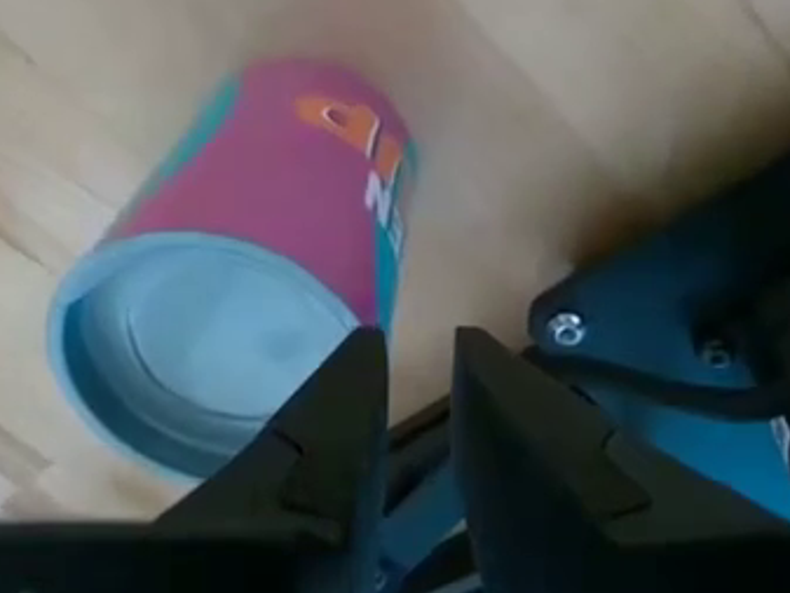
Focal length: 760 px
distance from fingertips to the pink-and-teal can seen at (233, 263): 0.04 meters.
